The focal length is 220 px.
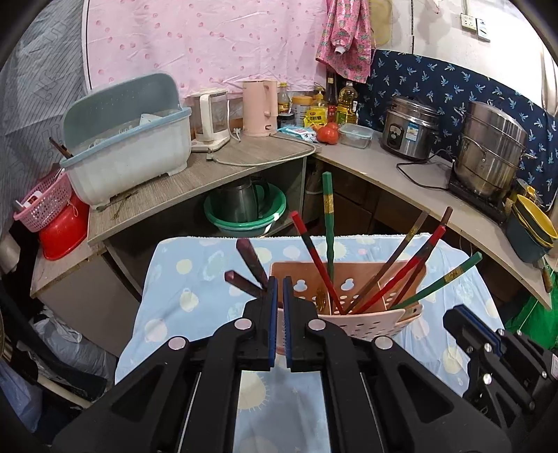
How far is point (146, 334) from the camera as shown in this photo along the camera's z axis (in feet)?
0.90

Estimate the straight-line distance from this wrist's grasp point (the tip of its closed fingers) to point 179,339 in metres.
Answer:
0.07

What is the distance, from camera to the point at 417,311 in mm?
209

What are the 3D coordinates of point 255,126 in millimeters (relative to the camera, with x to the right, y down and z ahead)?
(-101, -414, 818)

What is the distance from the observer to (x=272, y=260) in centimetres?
40.7

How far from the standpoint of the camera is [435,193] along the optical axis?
58.7 cm

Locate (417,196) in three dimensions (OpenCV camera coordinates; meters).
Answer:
(0.429, -0.092, 0.566)

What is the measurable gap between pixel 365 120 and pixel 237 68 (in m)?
0.84

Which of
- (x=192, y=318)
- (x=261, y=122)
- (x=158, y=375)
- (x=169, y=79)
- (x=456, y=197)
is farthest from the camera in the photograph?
(x=261, y=122)

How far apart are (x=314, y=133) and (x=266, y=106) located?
0.24 m

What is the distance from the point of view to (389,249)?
418 millimetres

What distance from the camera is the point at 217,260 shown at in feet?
1.30

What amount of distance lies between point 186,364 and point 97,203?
0.62m

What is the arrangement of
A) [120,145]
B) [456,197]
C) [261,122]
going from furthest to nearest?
[261,122], [456,197], [120,145]

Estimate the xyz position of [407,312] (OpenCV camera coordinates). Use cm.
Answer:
(16.2, 10.9, 22.1)

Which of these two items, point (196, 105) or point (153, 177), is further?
point (196, 105)

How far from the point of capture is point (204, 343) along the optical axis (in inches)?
2.84

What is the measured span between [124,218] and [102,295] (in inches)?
12.18

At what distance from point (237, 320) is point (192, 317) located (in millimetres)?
288

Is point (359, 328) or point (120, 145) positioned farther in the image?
point (120, 145)

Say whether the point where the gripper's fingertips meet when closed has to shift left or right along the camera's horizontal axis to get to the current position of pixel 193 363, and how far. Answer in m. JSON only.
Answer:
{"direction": "left", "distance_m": 0.031}

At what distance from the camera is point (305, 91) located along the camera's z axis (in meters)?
1.04

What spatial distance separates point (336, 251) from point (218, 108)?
0.63 metres

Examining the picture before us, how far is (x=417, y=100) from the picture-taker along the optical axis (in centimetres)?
67.2

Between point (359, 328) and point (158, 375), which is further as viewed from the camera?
point (359, 328)

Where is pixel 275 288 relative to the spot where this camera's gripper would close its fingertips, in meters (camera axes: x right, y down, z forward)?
(-0.002, -0.002, -0.019)

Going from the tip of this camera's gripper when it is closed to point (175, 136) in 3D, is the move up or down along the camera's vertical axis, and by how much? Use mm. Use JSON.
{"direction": "up", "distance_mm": 281}
